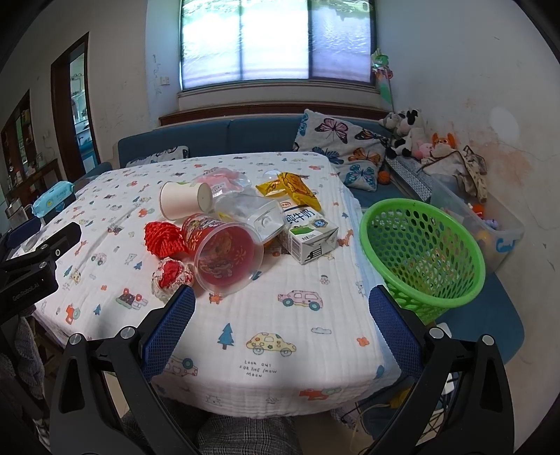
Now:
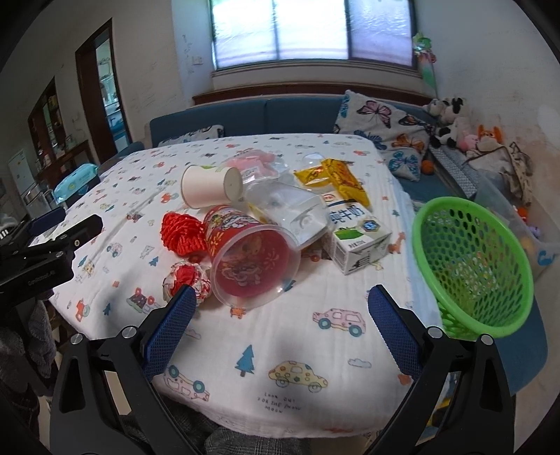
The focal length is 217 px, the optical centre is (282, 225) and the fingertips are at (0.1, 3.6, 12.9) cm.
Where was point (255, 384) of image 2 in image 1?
[236, 355]
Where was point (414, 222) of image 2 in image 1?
[362, 220]
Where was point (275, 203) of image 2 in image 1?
[241, 213]
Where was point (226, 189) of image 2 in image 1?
[199, 201]
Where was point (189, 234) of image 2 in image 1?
[171, 238]
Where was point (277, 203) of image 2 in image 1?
[242, 213]
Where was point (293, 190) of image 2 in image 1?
[255, 200]
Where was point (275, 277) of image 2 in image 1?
[244, 270]
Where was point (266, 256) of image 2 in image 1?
[235, 253]
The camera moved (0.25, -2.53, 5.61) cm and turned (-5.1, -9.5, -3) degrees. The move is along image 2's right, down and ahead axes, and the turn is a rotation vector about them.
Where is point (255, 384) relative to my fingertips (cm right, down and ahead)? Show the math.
Match in image 1: (236, 355)
Lens distortion: too large to triangulate
Depth: about 14.9 cm
Right of the camera: about -2.3 cm
Down from the camera: about 13.8 cm
Offset = (right, down, depth) - fingertips = (-2.3, 13.8, 14.9) - (0.1, 3.6, 12.9) = (-2.4, 10.2, 2.0) cm
Between the fingers? no
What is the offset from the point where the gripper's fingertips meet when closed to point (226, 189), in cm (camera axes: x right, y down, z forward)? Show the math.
Match in image 1: (199, 201)
Lens distortion: too large to triangulate
Depth: about 29.4 cm
Right of the camera: about -7.7 cm
Down from the camera: about -5.1 cm
Offset = (right, down, depth) - fingertips = (-7.7, -5.1, 29.4) - (0.1, 3.6, 12.9) = (-7.8, -8.7, 16.5) cm
Between the fingers? no
